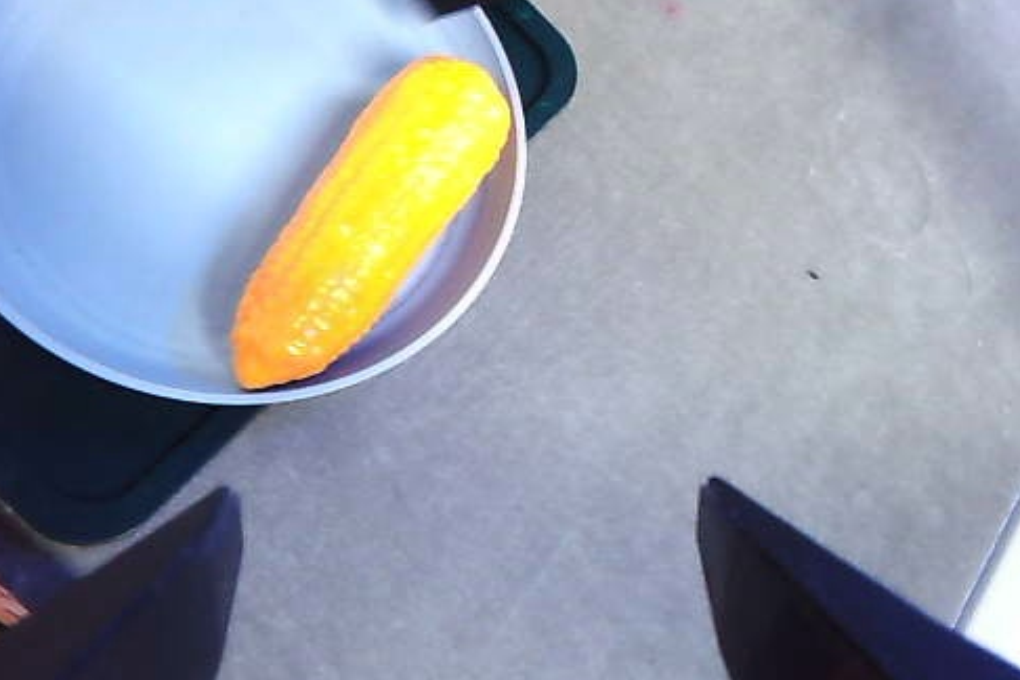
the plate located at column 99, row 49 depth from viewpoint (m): 0.35
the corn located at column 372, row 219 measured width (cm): 4
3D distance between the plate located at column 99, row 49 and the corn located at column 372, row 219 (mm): 126
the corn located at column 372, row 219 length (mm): 136
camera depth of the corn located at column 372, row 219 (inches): 12
